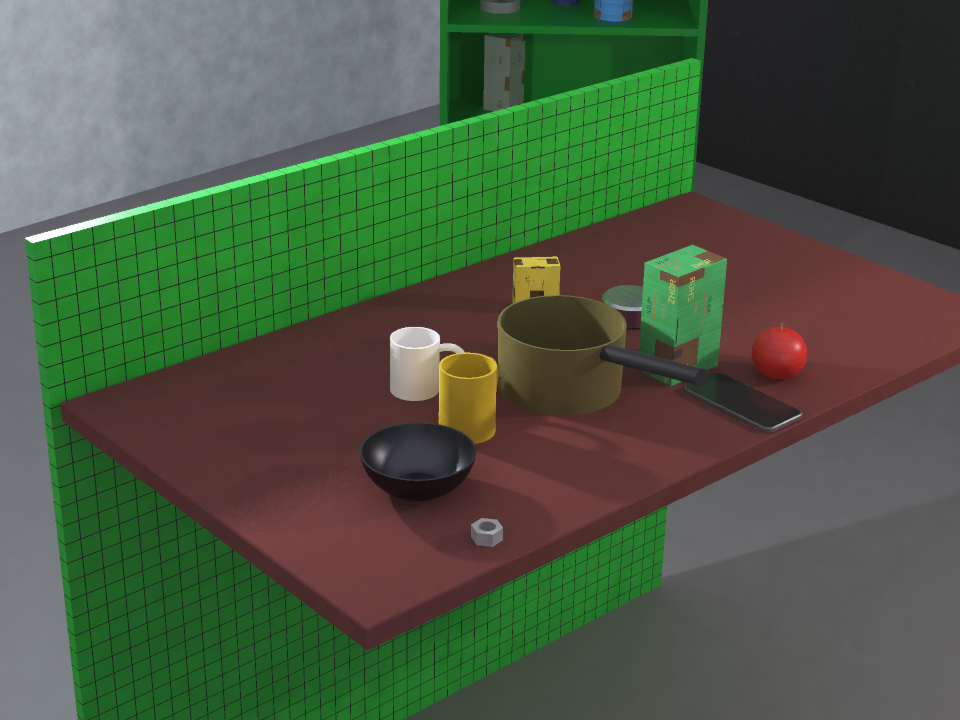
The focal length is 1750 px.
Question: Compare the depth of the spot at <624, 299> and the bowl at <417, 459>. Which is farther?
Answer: The spot at <624, 299>, it's more distant.

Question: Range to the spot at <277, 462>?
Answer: 2.16 m.

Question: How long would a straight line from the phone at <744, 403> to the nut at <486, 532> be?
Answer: About 0.48 m, straight-line.

